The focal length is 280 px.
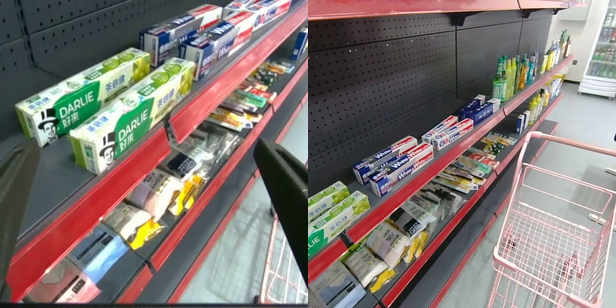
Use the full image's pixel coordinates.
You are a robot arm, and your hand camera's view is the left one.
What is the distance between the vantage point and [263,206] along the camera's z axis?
142.2cm

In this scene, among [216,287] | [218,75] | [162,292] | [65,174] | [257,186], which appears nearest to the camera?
[65,174]

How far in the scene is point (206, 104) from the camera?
470mm

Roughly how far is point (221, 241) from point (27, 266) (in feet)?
3.730

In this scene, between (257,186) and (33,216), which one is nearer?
(33,216)

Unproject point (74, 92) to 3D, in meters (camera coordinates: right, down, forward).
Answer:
(-0.103, -0.078, 0.353)

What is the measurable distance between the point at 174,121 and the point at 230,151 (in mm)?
601

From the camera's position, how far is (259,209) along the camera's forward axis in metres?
1.412

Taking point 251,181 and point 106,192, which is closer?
point 106,192

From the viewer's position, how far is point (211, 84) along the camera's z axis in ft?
1.588

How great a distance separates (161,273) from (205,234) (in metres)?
0.245

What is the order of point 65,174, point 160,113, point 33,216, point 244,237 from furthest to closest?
1. point 244,237
2. point 160,113
3. point 65,174
4. point 33,216

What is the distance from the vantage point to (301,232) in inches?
3.91

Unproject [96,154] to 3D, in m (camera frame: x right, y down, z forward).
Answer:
(-0.060, 0.001, 0.288)

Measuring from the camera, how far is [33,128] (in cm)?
33.0

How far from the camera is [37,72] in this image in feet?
1.675

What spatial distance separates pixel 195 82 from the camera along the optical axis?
47.9 centimetres

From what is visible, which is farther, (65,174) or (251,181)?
(251,181)

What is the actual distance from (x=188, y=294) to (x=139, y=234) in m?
0.547

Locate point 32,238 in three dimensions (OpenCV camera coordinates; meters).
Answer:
(-0.117, 0.081, 0.259)

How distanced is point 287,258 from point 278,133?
68.1cm

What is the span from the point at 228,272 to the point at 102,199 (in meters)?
1.036

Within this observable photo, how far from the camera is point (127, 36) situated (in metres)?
0.651
